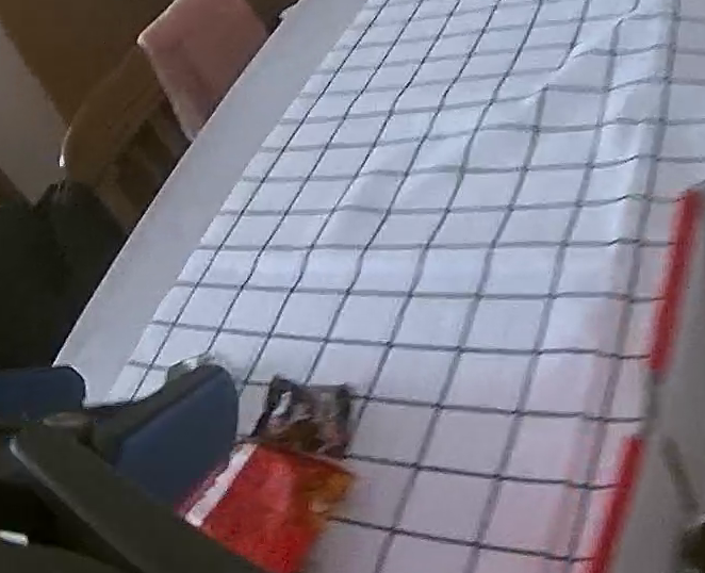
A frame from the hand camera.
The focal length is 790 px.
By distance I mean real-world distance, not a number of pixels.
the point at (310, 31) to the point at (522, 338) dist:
52.8 cm
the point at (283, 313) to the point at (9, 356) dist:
50.1 cm
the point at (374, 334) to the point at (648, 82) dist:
26.4 cm
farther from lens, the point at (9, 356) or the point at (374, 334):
the point at (9, 356)
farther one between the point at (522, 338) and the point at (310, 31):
the point at (310, 31)
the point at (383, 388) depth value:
46.1 cm
